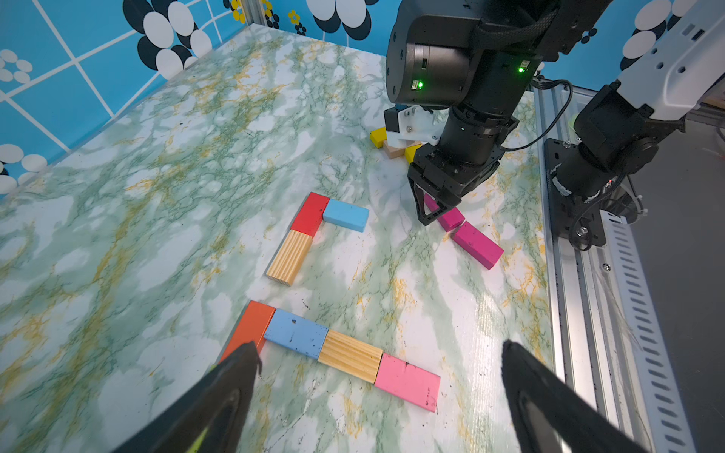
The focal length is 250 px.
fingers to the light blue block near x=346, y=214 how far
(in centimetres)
25.5
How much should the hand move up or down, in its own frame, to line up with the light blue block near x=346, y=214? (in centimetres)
6.9 down
